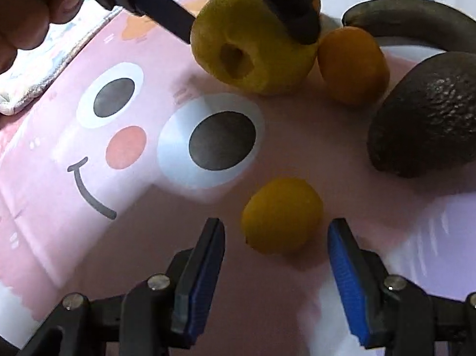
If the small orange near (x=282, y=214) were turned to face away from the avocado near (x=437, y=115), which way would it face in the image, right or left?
left
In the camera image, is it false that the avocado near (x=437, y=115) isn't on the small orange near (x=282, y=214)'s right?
yes
